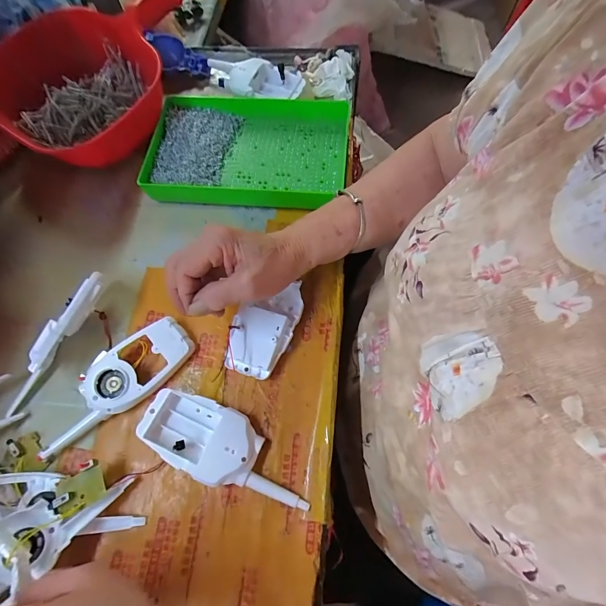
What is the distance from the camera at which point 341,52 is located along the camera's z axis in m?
0.481

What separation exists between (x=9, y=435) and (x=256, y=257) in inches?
12.04

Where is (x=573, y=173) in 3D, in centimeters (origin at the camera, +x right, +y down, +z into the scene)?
(13.9, -6.7, 17.5)

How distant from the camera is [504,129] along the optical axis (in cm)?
20.9

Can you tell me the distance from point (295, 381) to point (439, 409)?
0.504 feet

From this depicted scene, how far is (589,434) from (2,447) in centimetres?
46.7

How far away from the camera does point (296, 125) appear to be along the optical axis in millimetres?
453

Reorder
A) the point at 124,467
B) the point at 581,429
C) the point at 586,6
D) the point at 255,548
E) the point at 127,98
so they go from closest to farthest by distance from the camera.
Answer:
1. the point at 581,429
2. the point at 586,6
3. the point at 255,548
4. the point at 124,467
5. the point at 127,98

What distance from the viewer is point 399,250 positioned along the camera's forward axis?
0.900 ft

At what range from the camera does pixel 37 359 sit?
0.322 meters

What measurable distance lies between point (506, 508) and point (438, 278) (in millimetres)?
132

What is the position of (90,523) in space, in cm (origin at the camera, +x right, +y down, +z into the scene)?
(-18.3, 19.0, 29.3)

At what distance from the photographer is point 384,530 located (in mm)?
343

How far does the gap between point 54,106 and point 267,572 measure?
0.569 metres

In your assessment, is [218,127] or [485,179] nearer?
[485,179]

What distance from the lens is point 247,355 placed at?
33.5 centimetres

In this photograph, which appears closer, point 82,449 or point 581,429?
point 581,429

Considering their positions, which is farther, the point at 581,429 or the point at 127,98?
the point at 127,98

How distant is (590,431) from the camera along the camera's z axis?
0.491ft

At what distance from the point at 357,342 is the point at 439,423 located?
0.164 meters

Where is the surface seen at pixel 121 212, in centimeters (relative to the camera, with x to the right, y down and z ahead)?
(-22.8, -11.3, 42.7)

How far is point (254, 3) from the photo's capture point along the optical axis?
27.86 inches

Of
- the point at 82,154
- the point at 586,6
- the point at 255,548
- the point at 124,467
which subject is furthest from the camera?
the point at 82,154
